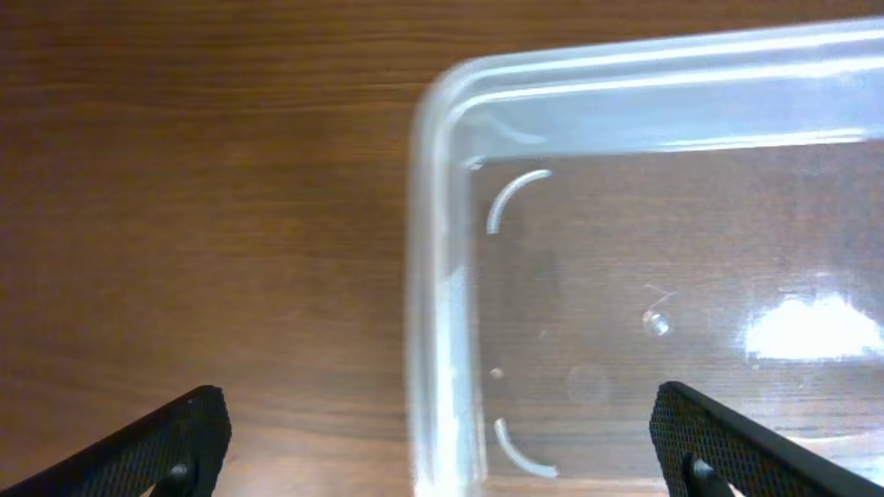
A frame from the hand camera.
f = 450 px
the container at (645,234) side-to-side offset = Right by 9.5 cm
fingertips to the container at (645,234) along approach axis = 12.0 cm
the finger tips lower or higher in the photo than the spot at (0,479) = Higher
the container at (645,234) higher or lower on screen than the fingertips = Higher
